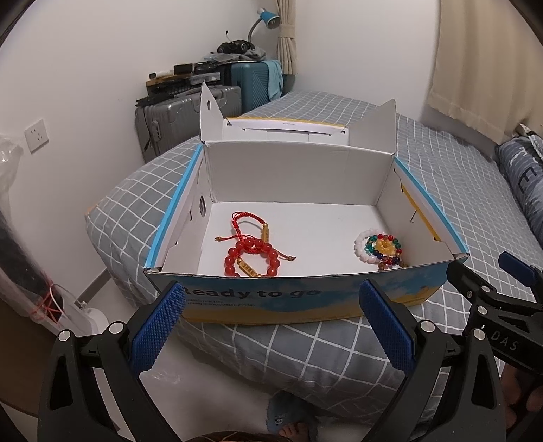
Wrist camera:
The picture puts the spot at (263, 224) at a depth of 33 cm.
The distance separating the spot at (157, 335) and the floor at (210, 391) is roughly 79 cm.
The vector from the spot at (263, 224) to the spot at (273, 341) has a length of 17 cm.
Of the floor at (210, 391) and the spot at (276, 377), nearest the camera position is the spot at (276, 377).
The depth of the spot at (324, 104) is 104 cm.
Comparing the spot at (112, 267) and the spot at (273, 341), the more distant object is the spot at (112, 267).
From the lens, the spot at (246, 329) is about 24 cm away.
In this image, the depth of the spot at (157, 335) is roughly 7 cm.
